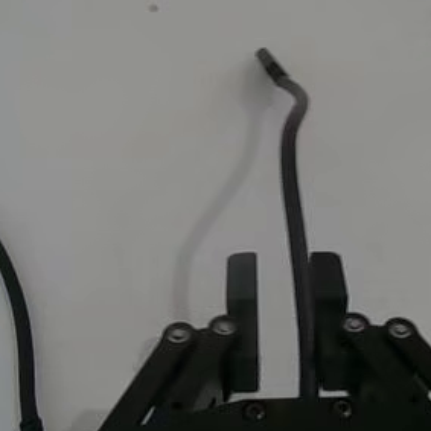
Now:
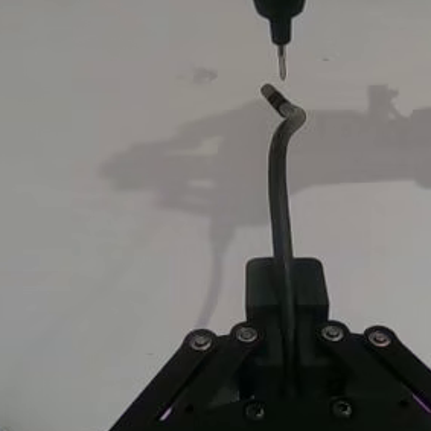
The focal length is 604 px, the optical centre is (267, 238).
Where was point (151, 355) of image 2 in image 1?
[379, 298]
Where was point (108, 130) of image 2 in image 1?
[369, 9]
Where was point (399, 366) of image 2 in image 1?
on the gripper
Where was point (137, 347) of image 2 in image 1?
[363, 282]
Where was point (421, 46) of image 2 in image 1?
out of view
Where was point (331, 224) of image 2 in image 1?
out of view
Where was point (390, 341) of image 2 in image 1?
on the gripper
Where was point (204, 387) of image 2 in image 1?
on the gripper
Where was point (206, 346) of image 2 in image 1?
on the gripper
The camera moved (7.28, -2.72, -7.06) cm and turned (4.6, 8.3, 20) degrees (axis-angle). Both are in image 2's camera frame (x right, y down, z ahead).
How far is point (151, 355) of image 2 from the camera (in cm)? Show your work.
Same point in image 1: (379, 298)
Lens distortion: small
Corrected for the turn = (379, 298) rotated by (-4.6, -8.3, -20) degrees = (314, 318)
Parallax in x = 314 - 151 = 163 px
Pixels from centre = 314 - 267 = 47 px
Depth = (focal length × move right - pixels from centre × move ahead) / parallax = (604 × 7.28 - 47 × (-7.06)) / 163 = (4397.12 - (-331.82)) / 163 = 4728.94 / 163 = 29.0 cm
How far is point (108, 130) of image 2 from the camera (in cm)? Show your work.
Same point in image 1: (369, 9)
Lens distortion: small
Corrected for the turn = (369, 9) rotated by (-4.6, -8.3, -20) degrees = (208, 58)
Parallax in x = 208 - 108 = 100 px
Pixels from centre = 208 - 267 = -59 px
Depth = (focal length × move right - pixels from centre × move ahead) / parallax = (604 × 7.28 - (-59) × (-7.06)) / 100 = (4397.12 - 416.54) / 100 = 3980.58 / 100 = 39.8 cm
